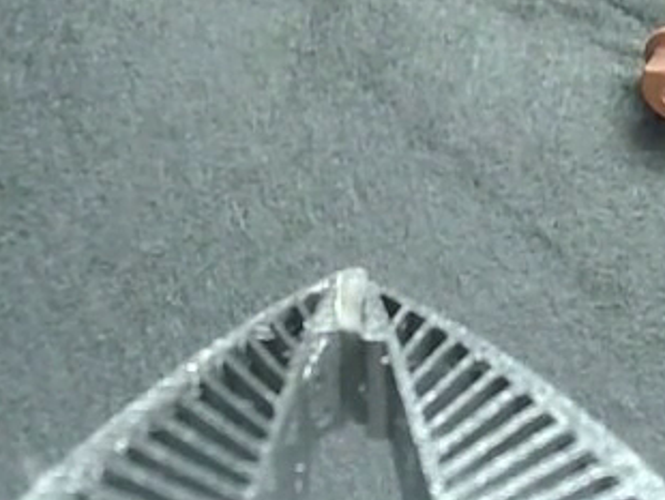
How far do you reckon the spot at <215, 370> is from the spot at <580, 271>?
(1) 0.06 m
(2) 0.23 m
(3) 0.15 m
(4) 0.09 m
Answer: 3
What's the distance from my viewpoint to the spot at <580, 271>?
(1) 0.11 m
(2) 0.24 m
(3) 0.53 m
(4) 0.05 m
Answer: 2
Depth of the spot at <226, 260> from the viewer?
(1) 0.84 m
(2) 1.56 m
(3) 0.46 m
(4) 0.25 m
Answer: 4
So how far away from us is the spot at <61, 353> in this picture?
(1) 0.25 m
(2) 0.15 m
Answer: 1
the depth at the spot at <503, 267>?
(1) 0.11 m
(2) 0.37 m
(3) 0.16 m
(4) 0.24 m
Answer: 4
